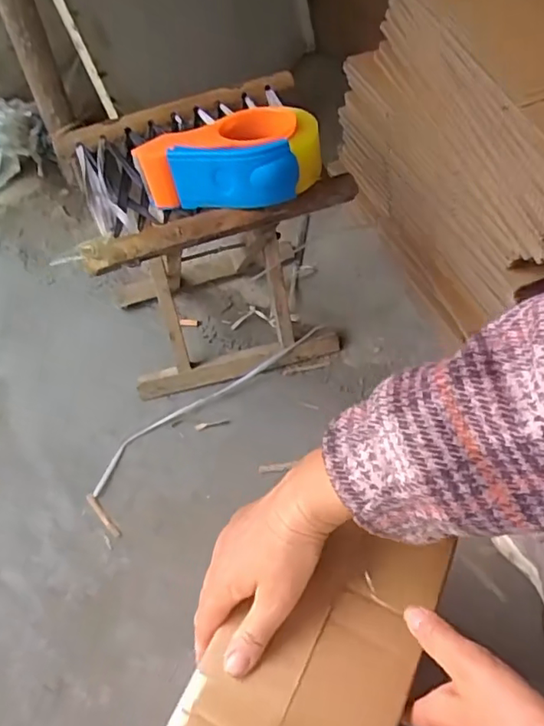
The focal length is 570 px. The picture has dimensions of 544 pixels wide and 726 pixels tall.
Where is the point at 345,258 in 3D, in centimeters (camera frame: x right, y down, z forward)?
(10.8, -15.2, 82.6)

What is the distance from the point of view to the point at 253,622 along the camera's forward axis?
36.6cm

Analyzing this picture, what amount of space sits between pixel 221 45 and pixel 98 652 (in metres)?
1.47

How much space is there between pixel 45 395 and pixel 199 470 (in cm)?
23.9

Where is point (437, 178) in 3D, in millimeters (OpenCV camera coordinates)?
(192, -215, 658)

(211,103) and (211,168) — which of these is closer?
(211,168)

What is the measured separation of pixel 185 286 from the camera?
842mm

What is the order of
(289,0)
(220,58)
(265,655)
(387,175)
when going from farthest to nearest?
(220,58) → (289,0) → (387,175) → (265,655)

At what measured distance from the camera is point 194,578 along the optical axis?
62.7 centimetres

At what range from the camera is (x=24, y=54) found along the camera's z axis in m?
0.79

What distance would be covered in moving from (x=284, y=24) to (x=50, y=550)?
1255 millimetres

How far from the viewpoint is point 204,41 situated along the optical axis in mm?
1503

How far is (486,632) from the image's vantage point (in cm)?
60.9

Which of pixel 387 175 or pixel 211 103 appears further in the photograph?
pixel 387 175

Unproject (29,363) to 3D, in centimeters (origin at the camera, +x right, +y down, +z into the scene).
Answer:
(-33.2, 0.0, 77.6)

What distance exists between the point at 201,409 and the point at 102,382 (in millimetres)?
146

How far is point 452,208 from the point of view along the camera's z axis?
655mm

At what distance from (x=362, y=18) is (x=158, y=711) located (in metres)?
1.19

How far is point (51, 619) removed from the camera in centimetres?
61.6

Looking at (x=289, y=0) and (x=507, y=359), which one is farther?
(x=289, y=0)

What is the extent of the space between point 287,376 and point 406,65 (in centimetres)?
40.0

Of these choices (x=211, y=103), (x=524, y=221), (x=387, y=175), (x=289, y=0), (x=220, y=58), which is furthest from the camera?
(x=220, y=58)

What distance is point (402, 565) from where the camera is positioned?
15.67 inches
